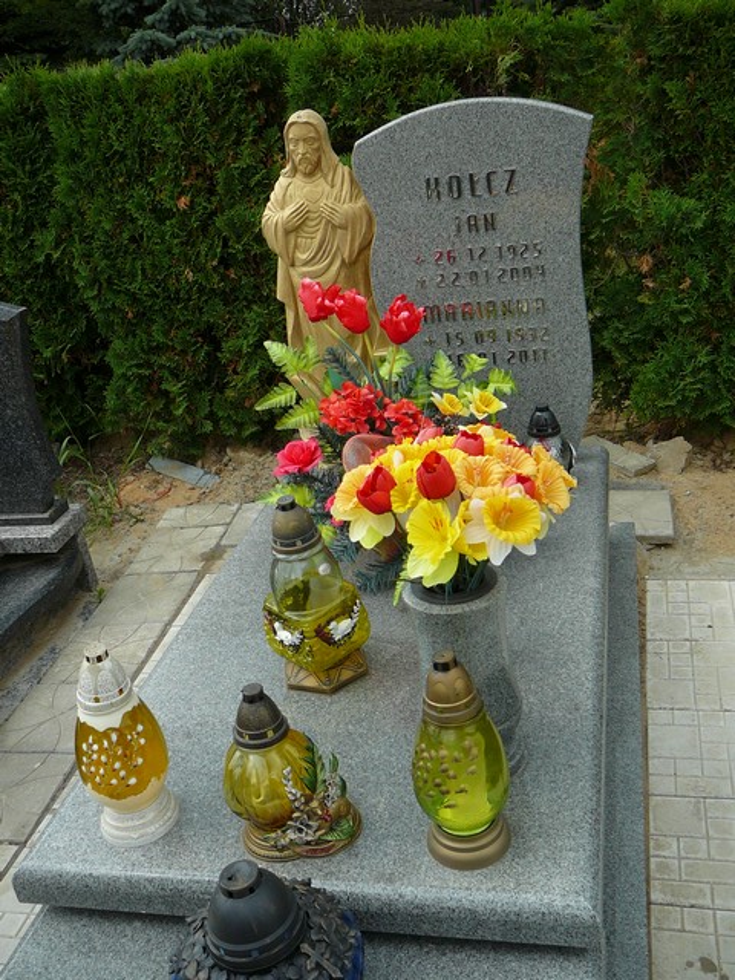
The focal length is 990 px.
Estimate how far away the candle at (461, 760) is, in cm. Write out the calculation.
Opposite edges: (455, 655), (455, 869)
Physical size: about 28.7 cm
Apparent size = 869 - 655 = 214 px
Depth = focal length * physical size / apparent size = 990 * 28.7 / 214 = 132.8 cm
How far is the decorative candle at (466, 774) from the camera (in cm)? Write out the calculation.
Opposite edges: (453, 654), (453, 869)
Physical size: about 28.8 cm
Apparent size = 869 - 654 = 215 px
Depth = focal length * physical size / apparent size = 990 * 28.8 / 215 = 132.6 cm
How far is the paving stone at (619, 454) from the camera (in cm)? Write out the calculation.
Opposite edges: (583, 441), (654, 469)
Physical size: about 26.6 cm
Apparent size = sqrt((654 - 583)^2 + (469 - 441)^2) = 76 px
Depth = focal length * physical size / apparent size = 990 * 26.6 / 76 = 346.5 cm
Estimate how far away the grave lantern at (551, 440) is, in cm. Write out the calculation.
Opposite edges: (534, 408), (570, 473)
Physical size: about 16.8 cm
Apparent size = sqrt((570 - 534)^2 + (473 - 408)^2) = 74 px
Depth = focal length * physical size / apparent size = 990 * 16.8 / 74 = 224.8 cm
